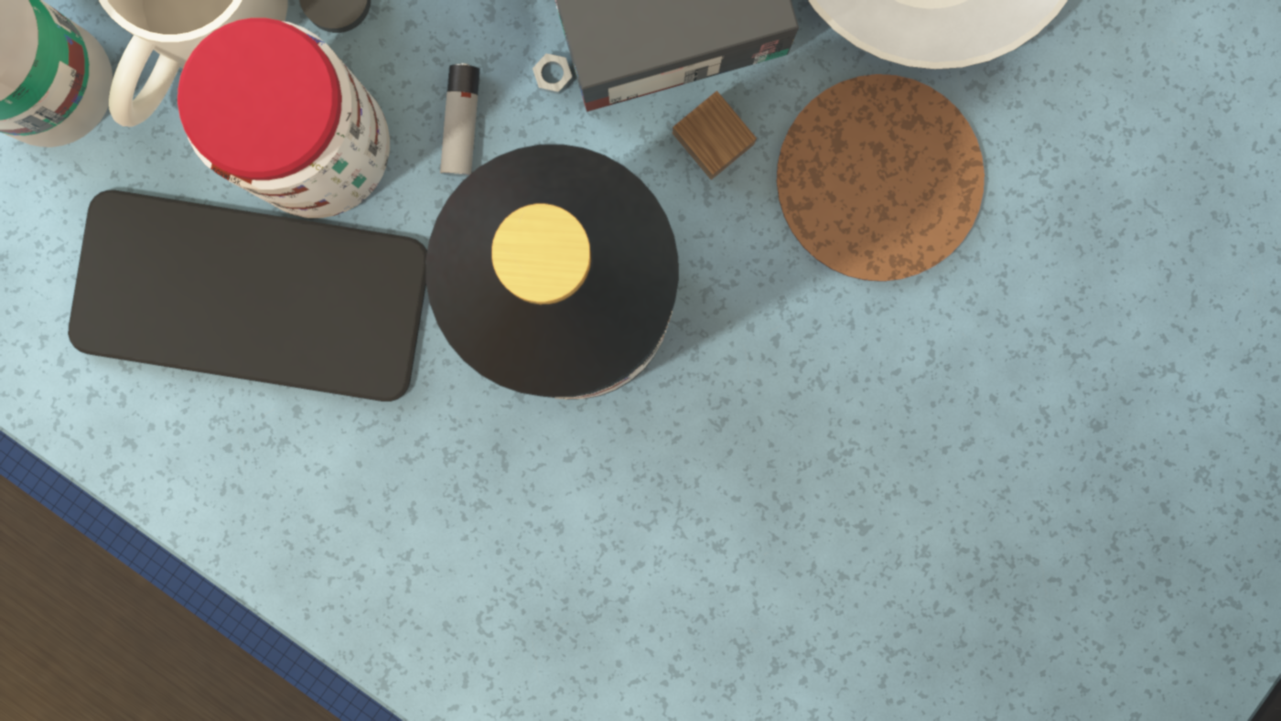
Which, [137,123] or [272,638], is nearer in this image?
[137,123]

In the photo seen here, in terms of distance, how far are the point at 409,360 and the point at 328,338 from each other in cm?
3.9

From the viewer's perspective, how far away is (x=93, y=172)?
3.038ft

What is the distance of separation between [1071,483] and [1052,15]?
21.4 centimetres

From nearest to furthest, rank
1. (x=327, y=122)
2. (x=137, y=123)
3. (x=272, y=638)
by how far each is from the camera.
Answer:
(x=327, y=122) < (x=137, y=123) < (x=272, y=638)

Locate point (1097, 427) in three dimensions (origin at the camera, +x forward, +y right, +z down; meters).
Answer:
(0.923, 0.211, 0.031)

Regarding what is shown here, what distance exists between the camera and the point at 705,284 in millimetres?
925

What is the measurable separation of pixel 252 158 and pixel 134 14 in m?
0.162

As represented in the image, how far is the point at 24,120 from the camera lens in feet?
2.802

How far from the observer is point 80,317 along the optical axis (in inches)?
36.07

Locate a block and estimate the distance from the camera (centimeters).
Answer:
(714, 134), 90.4 centimeters

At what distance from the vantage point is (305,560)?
3.024ft

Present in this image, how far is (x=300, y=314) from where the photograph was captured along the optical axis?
91.6 cm

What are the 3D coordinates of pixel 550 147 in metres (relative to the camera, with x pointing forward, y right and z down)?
(0.690, -0.031, -0.073)

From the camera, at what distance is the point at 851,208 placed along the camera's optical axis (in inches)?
36.27

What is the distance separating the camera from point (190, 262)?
91.7 centimetres

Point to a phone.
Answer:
(248, 295)

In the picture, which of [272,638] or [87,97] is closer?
[87,97]

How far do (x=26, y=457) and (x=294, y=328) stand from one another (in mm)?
853
